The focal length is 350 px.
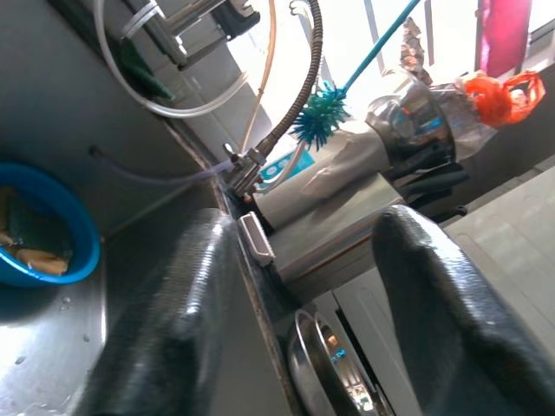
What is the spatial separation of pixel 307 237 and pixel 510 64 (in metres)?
0.54

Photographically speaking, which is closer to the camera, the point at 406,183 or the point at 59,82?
the point at 59,82

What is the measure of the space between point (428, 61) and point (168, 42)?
1.440 feet

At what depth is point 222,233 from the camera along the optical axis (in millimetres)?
82

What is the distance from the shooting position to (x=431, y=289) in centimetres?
6.6

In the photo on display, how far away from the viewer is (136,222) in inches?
22.26

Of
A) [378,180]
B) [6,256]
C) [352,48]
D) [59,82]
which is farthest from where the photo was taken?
[352,48]

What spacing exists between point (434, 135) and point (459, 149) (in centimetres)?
4.1

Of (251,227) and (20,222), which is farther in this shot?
(251,227)

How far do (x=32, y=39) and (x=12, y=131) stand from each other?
120 mm

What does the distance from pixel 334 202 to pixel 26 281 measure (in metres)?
0.42

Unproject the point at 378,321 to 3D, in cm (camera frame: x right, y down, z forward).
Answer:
(21.2, 24.2, 74.4)

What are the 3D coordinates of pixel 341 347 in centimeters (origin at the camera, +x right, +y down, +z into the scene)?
(8.3, 18.6, 46.7)

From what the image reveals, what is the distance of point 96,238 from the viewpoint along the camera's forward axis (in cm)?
48.6

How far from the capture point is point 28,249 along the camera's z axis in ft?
1.34

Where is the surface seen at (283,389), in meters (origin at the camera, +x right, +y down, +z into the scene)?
(0.003, 0.186, 0.356)

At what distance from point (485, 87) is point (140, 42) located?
19.30 inches

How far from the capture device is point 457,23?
1.975ft

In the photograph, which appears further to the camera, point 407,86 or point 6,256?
point 407,86

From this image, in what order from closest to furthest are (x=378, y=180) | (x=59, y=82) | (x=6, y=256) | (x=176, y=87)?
1. (x=6, y=256)
2. (x=59, y=82)
3. (x=176, y=87)
4. (x=378, y=180)

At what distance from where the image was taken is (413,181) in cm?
53.9

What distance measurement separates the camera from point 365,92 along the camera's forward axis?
0.59m

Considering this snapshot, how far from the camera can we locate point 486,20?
596mm
